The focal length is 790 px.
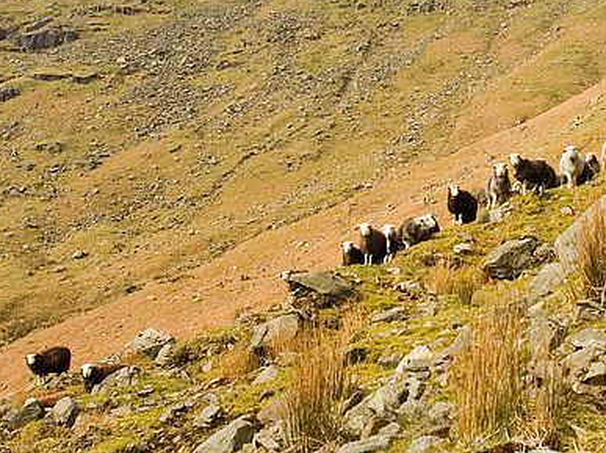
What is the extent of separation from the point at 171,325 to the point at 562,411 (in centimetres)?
1880

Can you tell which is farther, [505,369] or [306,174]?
[306,174]

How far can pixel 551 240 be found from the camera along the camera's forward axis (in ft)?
38.4

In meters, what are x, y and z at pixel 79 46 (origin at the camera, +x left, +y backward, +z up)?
(20.84, -80.56, 17.28)

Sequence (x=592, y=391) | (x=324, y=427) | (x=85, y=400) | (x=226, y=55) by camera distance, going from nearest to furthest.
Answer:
(x=592, y=391) < (x=324, y=427) < (x=85, y=400) < (x=226, y=55)

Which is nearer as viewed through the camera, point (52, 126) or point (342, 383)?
point (342, 383)

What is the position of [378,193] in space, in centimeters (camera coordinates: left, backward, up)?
(-322, -3321, 139)

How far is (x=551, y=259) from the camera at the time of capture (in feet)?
34.0

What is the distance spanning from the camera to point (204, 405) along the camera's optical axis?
10.2m

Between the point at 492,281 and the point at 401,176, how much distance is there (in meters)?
26.8

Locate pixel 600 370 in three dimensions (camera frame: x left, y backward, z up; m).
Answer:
(-2.05, -5.22, -1.00)

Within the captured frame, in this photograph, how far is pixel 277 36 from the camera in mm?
73419

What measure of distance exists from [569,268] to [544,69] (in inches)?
1814

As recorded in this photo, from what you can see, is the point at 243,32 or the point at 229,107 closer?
the point at 229,107

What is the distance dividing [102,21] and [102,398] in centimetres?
7790

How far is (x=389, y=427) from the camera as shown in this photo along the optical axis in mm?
6045

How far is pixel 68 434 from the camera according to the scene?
11.1 m

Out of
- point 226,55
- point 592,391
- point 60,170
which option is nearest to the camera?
point 592,391

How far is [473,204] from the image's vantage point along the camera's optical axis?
17688 mm

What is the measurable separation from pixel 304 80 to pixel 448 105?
15.4 m

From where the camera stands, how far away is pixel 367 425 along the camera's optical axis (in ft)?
20.7

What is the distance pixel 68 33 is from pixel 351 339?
79.5m

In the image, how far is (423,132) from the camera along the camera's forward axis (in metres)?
48.4
